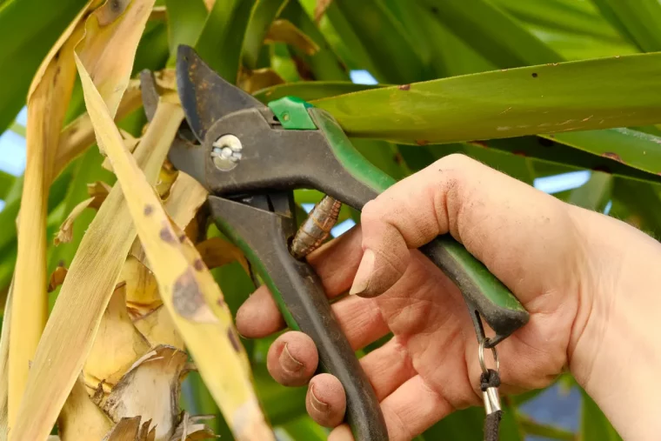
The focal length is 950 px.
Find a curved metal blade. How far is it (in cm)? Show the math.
Pixel: (206, 92)
Endpoints: (176, 53), (224, 115)
Apparent size = sqrt((224 - 176)^2 + (115 - 53)^2) = 78 px
True size ≈ 3.4 cm
Distance from the camera = focal length * true size / apparent size = 950 * 3.4 / 78 = 41.4 cm
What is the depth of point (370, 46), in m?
0.477
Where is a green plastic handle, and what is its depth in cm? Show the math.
Pixel: (439, 249)
Endpoints: (286, 97), (517, 327)
Apparent size = sqrt((517 - 286)^2 + (327 - 97)^2) = 326 px
True size ≈ 12.2 cm
Distance from the camera = focal length * true size / apparent size = 950 * 12.2 / 326 = 35.6 cm
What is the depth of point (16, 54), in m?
0.418
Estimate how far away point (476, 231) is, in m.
0.360
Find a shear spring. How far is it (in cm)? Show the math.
Pixel: (316, 227)
Endpoints: (294, 257), (336, 199)
Apparent size = sqrt((336 - 294)^2 + (257 - 199)^2) = 72 px
True size ≈ 2.9 cm
Distance from the camera = focal length * true size / apparent size = 950 * 2.9 / 72 = 38.3 cm
